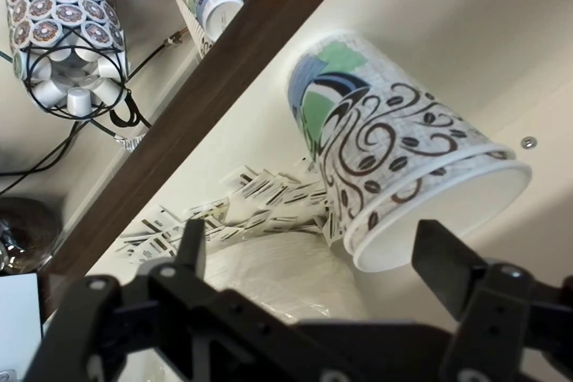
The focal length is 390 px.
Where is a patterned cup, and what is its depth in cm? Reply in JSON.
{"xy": [381, 133], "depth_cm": 18.2}
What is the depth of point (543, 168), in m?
0.394
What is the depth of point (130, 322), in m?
0.111
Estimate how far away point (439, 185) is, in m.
0.158
